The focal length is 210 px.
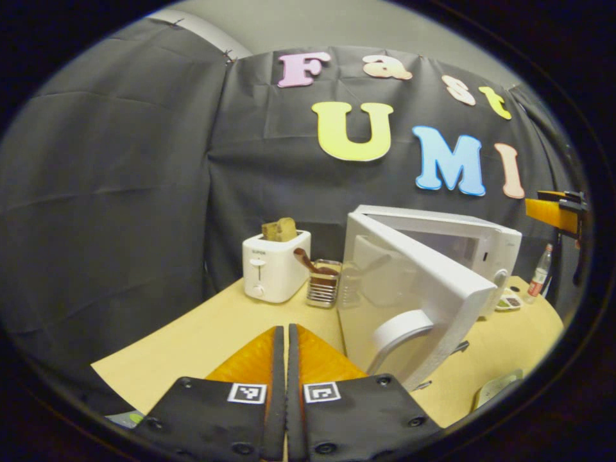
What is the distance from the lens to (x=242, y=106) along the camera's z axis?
781mm

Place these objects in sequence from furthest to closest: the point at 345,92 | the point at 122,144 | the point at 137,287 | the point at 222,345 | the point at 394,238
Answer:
1. the point at 345,92
2. the point at 137,287
3. the point at 122,144
4. the point at 222,345
5. the point at 394,238

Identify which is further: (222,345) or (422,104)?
(422,104)

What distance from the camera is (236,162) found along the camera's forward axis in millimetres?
821

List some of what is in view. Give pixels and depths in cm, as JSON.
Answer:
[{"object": "pale wooden desk", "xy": [181, 346], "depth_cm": 28.3}, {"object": "boxy white microwave", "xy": [451, 250], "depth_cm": 37.3}]

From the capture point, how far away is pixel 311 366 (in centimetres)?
7.8

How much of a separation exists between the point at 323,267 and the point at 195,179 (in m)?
0.68

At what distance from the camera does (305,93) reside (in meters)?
0.77

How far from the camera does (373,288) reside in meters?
0.23

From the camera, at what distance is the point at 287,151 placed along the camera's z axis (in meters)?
0.80

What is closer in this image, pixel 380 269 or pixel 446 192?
pixel 380 269

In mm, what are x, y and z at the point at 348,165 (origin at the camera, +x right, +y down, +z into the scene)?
(166, -296, 779)

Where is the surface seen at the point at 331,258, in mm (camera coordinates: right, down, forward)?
(99, 131, 840)

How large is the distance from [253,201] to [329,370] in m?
0.85

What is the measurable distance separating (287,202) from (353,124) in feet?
1.60

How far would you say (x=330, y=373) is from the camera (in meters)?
0.07

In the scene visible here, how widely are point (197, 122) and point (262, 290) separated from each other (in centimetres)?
84.8

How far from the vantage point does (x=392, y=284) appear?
0.596ft
